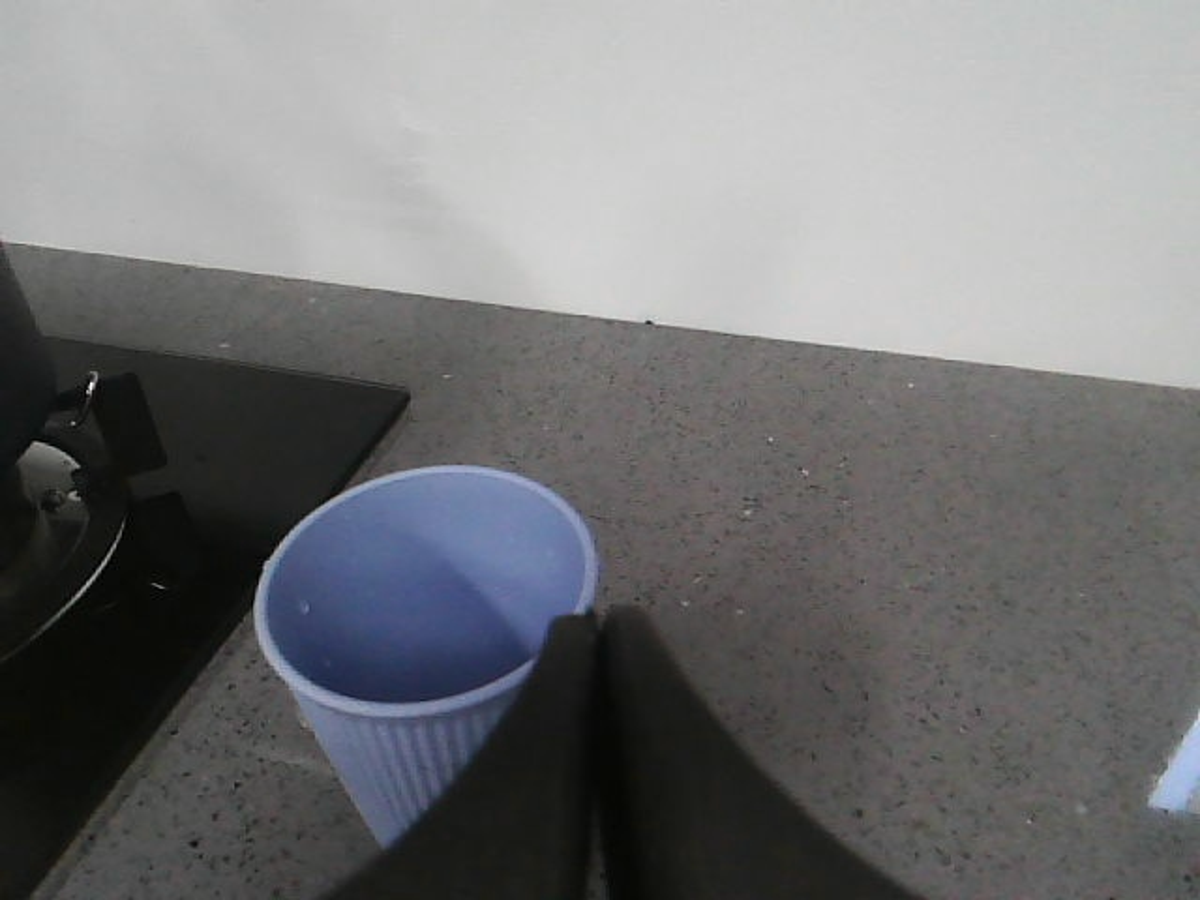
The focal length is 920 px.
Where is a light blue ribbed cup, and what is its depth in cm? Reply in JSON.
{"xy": [405, 604], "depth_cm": 26.8}
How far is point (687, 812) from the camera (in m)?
0.071
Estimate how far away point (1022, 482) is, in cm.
41.0
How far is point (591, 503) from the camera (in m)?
0.407
